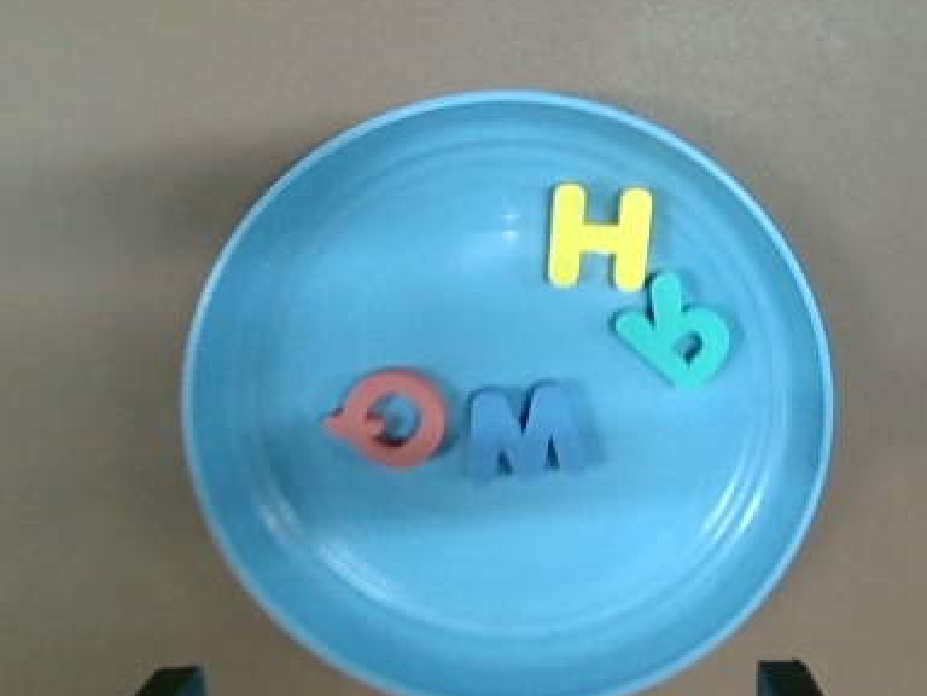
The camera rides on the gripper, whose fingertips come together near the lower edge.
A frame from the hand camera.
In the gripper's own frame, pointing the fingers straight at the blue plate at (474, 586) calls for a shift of 1.2 cm to the left and 4.4 cm down.
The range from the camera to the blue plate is 31.8 cm.
